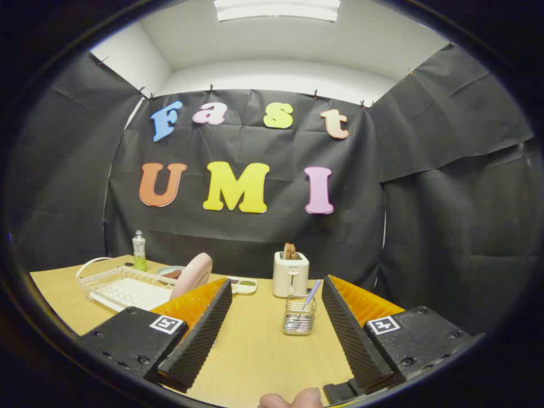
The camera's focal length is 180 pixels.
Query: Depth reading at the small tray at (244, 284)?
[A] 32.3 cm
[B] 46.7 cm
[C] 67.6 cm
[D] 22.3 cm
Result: [C]
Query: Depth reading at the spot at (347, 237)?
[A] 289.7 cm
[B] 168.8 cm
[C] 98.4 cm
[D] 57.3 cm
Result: [C]
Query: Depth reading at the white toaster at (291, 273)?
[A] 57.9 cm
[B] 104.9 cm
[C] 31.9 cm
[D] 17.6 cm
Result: [A]
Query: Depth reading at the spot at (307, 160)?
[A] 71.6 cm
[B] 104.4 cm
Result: [B]
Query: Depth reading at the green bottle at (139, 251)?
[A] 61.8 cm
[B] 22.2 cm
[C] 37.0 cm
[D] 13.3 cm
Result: [A]
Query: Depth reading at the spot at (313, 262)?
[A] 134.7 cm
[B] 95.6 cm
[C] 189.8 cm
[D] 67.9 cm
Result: [B]
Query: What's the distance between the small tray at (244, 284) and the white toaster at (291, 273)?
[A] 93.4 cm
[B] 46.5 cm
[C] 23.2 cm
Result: [C]
